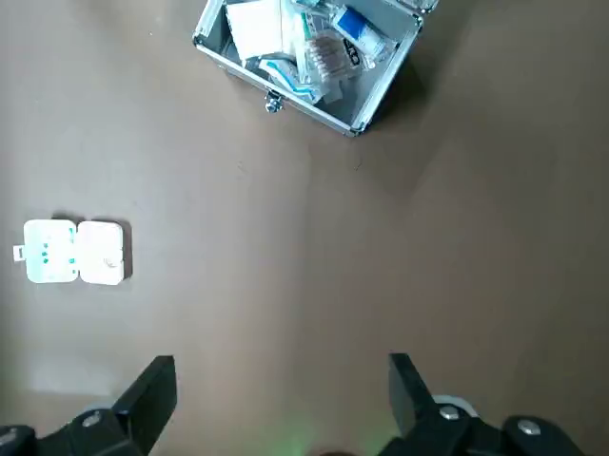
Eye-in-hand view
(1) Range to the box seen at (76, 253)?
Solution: The depth is 63.6 centimeters.
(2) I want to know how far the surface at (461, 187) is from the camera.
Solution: It's about 59.5 centimeters away.
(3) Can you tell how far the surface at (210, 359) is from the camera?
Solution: It's roughly 68.0 centimeters from the lens.
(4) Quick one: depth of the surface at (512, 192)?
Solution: Close to 59.2 centimeters.
